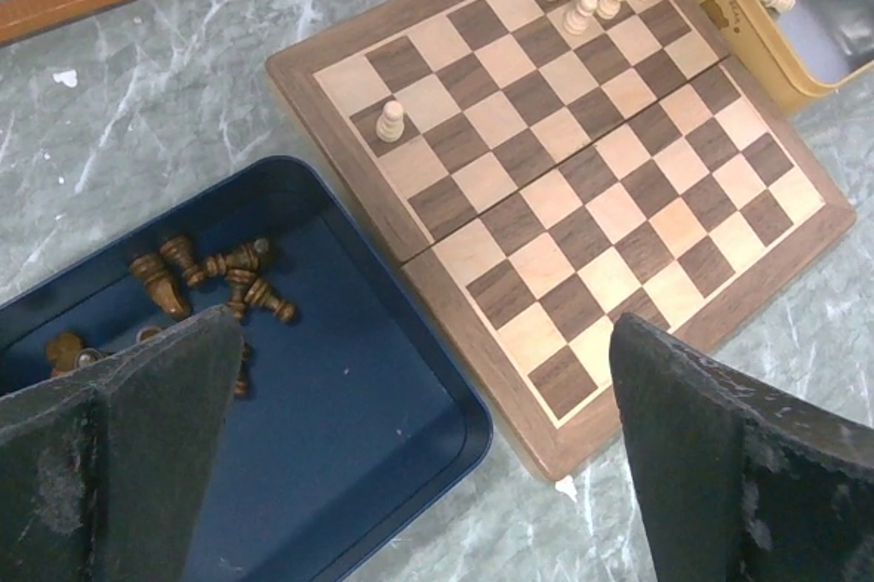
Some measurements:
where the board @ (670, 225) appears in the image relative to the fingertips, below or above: Above.
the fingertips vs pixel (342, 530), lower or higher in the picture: Higher.
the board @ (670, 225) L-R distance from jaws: Right 5.6 inches.
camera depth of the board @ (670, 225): 15.7 inches.
